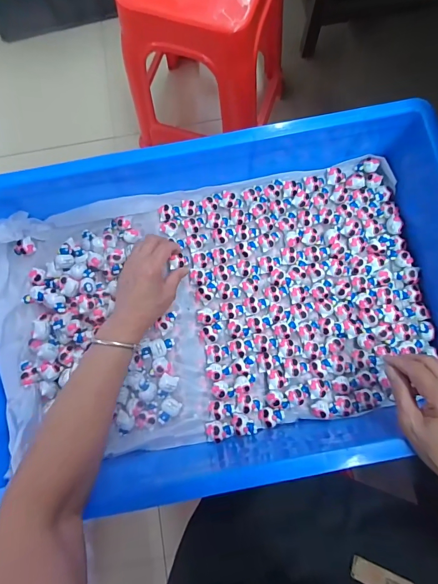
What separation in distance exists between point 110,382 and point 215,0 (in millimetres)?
704

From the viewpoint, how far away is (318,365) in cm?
47.0

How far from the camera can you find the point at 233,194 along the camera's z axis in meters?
0.507

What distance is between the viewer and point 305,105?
1.182 meters

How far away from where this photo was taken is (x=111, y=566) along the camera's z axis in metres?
0.851

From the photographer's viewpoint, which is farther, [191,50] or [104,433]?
[191,50]

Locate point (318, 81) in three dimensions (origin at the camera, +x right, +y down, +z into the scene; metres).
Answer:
(0.356, -0.747, 1.130)

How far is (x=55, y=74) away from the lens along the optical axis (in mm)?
1182

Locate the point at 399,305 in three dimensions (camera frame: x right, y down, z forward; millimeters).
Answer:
(261, 16, 487)

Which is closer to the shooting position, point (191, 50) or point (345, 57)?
point (191, 50)

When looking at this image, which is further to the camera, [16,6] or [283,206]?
[16,6]

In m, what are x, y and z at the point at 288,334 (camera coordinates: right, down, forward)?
(0.099, 0.056, 0.478)

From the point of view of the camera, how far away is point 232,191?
50.6cm

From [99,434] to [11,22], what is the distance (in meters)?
1.428

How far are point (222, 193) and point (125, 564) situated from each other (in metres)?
0.881

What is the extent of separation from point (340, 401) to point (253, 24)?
0.700 metres

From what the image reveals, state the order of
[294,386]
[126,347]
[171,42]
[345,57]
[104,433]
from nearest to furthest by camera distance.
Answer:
[104,433] < [126,347] < [294,386] < [171,42] < [345,57]

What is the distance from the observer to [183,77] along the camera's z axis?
111.5 cm

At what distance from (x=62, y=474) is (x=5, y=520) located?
0.047 m

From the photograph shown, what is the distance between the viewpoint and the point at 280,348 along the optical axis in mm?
478

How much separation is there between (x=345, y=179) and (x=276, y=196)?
0.363ft

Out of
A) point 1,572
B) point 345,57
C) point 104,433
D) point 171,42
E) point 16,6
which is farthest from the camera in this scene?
point 345,57

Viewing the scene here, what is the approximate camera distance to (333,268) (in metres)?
0.483
